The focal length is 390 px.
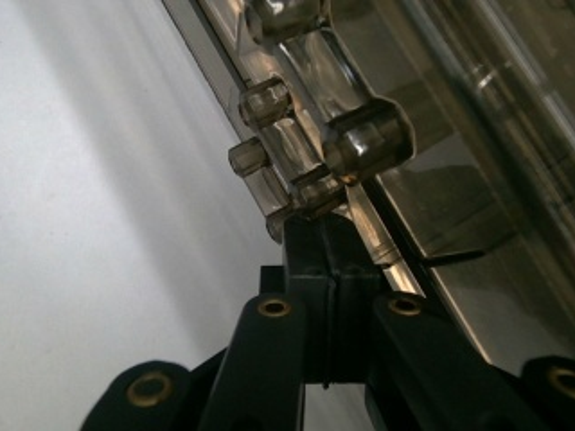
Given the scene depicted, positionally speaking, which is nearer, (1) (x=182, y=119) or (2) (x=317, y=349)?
(2) (x=317, y=349)

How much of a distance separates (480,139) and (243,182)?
10.5 centimetres

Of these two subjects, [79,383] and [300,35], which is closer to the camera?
[300,35]

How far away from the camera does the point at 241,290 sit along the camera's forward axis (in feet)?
0.45

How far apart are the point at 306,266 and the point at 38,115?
118 millimetres

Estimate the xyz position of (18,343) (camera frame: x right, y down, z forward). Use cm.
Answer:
(-8.7, 4.1, 12.3)

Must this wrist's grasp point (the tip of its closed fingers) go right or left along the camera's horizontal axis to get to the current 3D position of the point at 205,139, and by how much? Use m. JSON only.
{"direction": "left", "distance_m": 0.038}

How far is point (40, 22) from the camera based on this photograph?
0.470 feet

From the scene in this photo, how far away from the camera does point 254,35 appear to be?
63 millimetres

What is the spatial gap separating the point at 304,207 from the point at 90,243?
8.8 centimetres

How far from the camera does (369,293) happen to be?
76mm

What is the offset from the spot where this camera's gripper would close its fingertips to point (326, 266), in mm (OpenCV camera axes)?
(0, 2, -33)

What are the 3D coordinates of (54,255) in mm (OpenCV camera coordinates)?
(-79, 14, 130)

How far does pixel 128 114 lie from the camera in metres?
0.14

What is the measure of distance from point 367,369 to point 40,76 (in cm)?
14.7

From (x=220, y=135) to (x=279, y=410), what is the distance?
0.375 feet

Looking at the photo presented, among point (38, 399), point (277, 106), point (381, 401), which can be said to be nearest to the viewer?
point (381, 401)

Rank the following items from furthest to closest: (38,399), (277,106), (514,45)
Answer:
(38,399) → (277,106) → (514,45)

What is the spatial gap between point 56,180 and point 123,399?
0.11m

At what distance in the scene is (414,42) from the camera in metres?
0.05

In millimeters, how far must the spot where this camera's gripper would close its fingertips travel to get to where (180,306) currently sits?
54

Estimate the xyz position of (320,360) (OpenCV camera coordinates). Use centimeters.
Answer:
(0.7, 3.0, 8.0)

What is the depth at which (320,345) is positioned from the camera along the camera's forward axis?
7.9 centimetres

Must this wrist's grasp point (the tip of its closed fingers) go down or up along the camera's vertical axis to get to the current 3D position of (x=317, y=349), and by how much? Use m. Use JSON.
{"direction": "down", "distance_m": 0.019}

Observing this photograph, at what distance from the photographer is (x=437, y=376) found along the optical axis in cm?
5.5

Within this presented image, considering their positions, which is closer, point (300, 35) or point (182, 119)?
point (300, 35)

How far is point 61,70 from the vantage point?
0.14 metres
